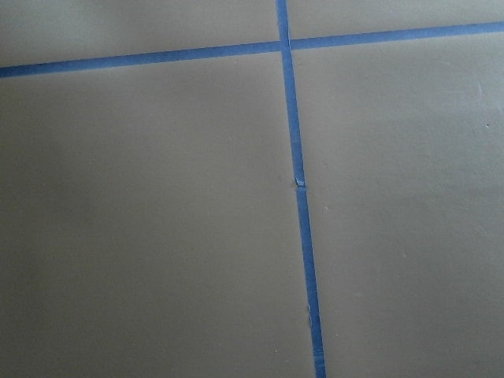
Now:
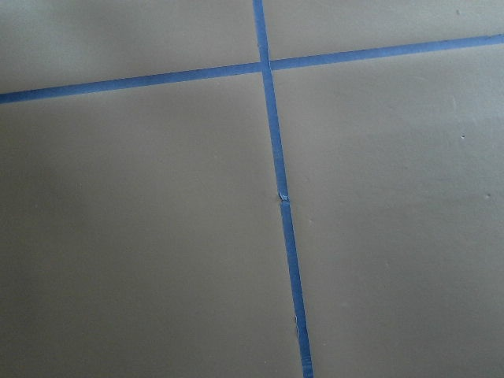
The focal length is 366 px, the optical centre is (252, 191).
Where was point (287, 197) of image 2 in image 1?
[303, 182]
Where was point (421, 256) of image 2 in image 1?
[440, 247]
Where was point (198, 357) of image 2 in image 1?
[207, 344]
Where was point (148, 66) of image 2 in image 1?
[162, 42]
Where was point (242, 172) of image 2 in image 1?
[258, 156]
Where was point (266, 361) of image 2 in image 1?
[277, 350]
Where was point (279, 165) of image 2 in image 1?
[297, 150]
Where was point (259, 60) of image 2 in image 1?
[278, 38]
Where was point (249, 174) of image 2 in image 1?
[265, 158]
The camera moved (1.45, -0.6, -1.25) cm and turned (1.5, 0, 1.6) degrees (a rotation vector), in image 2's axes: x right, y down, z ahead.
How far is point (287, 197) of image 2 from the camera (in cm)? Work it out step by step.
Match in image 1: (303, 182)
Lens distortion: small
Corrected for the turn = (303, 182) rotated by (-1.5, 0, -1.6) degrees = (303, 190)
Shift in x = 303 - 287 = 16 px
Pixels from centre = 303 - 252 = 51 px
Depth = (focal length * move right - pixels from centre * move ahead) / shift = (366 * 1.45 - 51 * (-1.25)) / 16 = (530.7 - (-63.75)) / 16 = 594.45 / 16 = 37.2 cm
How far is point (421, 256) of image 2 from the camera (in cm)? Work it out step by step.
Match in image 1: (440, 247)
Lens distortion: small
Corrected for the turn = (440, 247) rotated by (-1.5, 0, -1.6) degrees = (442, 252)
Shift in x = 442 - 421 = 21 px
Pixels from centre = 442 - 252 = 190 px
Depth = (focal length * move right - pixels from centre * move ahead) / shift = (366 * 1.45 - 190 * (-1.25)) / 21 = (530.7 - (-237.5)) / 21 = 768.2 / 21 = 36.6 cm
